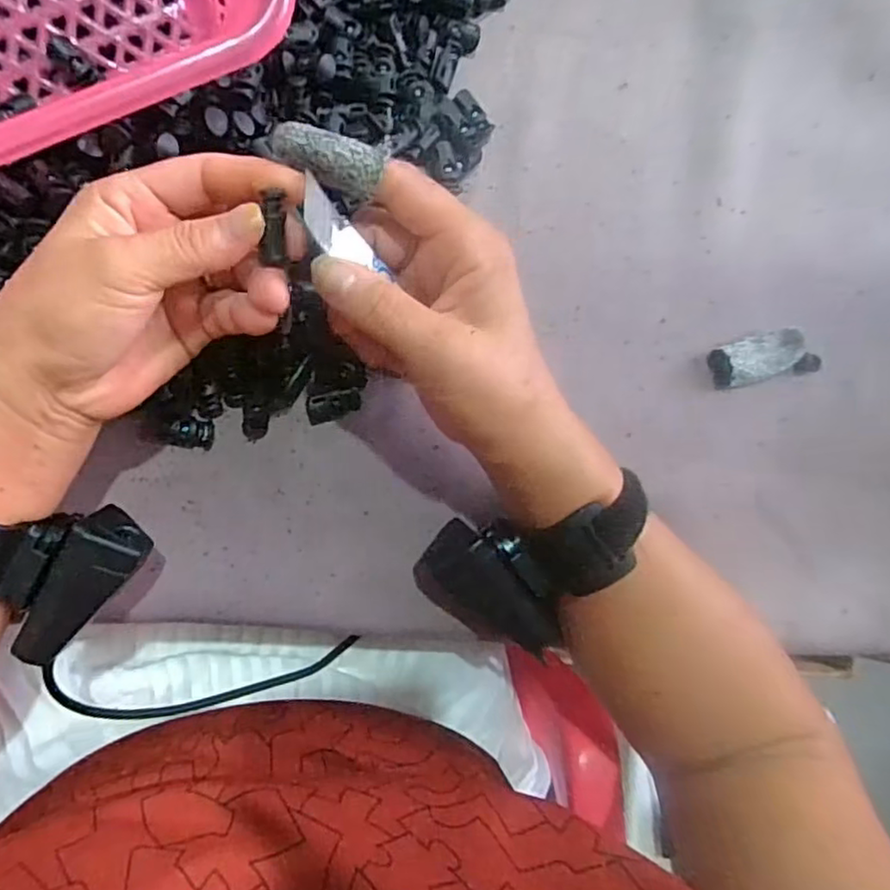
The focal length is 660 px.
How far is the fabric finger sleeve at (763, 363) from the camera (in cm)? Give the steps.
Endpoints: (711, 380), (821, 357)
True size ≈ 6.5 cm
Size in the image = √((821 - 711)² + (380 - 357)²) = 112 px
Distance from the camera = focal length × true size / size in the image = 660 × 6.5 / 112 = 38.3 cm
